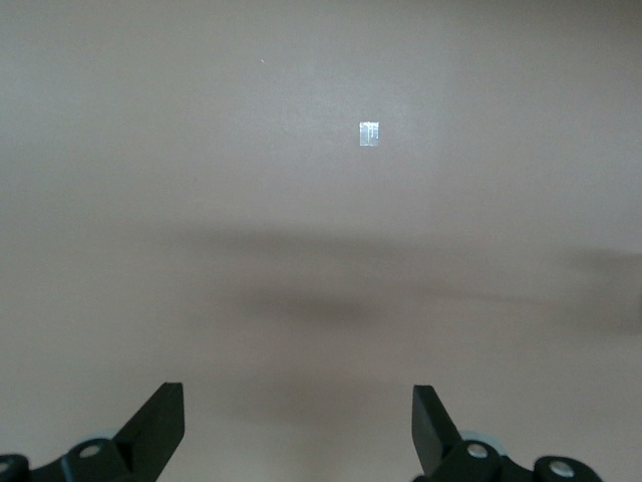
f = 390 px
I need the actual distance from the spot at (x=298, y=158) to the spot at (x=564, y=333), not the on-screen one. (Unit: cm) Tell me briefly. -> About 45.4 centimetres, straight-line.
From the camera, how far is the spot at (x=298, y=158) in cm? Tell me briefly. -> Maybe 50.8 centimetres.
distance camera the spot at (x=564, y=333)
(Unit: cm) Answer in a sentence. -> The spot at (x=564, y=333) sits about 55.7 centimetres away.
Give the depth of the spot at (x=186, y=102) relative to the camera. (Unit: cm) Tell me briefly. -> Depth: 49.4 centimetres.
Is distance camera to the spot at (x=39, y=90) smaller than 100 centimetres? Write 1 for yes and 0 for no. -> 1
